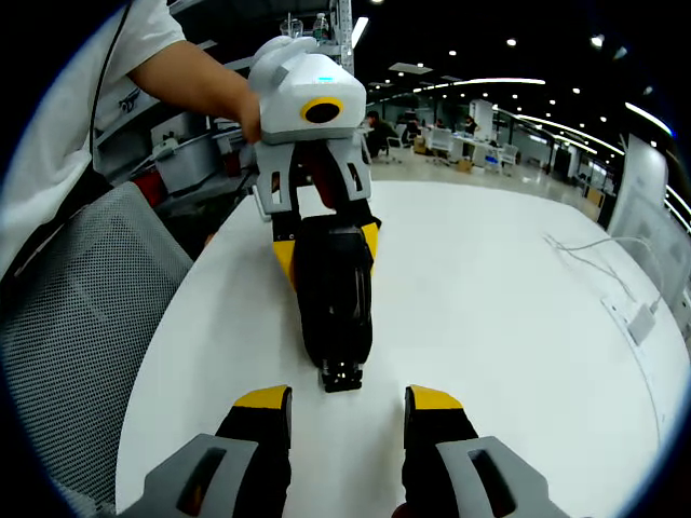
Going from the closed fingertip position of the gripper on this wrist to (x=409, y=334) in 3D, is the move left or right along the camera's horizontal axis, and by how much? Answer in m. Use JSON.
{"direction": "right", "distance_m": 0.045}

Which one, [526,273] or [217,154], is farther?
[217,154]

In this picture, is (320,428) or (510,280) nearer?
(320,428)

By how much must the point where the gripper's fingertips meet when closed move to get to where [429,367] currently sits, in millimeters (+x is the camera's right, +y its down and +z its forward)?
(55, 6, 24)

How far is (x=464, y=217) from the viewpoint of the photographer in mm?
351

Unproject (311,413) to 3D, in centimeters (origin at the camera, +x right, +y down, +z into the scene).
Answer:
(-2.4, 9.0, 12.7)

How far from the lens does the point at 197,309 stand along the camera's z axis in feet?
0.660

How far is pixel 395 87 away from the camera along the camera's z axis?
4.021 meters

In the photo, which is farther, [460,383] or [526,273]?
[526,273]

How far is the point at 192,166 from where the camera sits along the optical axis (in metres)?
0.962

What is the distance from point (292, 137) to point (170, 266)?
0.810ft

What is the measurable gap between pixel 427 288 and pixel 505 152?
14.920 feet

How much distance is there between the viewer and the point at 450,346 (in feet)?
0.533

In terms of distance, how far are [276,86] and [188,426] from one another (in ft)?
0.817

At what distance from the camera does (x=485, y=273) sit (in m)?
0.231

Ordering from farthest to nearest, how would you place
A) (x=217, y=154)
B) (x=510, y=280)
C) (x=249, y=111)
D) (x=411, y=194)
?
1. (x=217, y=154)
2. (x=411, y=194)
3. (x=510, y=280)
4. (x=249, y=111)

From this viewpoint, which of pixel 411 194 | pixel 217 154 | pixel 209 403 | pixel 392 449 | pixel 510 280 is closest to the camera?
pixel 392 449

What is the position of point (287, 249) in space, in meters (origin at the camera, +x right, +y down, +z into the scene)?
(-0.045, -0.019, 0.166)

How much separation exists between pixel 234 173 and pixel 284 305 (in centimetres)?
119.2

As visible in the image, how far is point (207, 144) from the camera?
1027 mm

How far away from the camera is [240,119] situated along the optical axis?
18.1 centimetres

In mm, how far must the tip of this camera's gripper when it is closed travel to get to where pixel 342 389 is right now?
21

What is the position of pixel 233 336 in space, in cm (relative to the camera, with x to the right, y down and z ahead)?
(-10.0, 5.4, 17.8)

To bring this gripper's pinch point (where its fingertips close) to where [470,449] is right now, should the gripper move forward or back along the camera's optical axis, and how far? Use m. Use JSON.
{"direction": "back", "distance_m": 0.079}

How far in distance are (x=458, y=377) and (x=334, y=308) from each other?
0.104 meters

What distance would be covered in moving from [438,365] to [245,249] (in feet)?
0.884

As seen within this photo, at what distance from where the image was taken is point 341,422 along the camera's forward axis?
12.2 centimetres
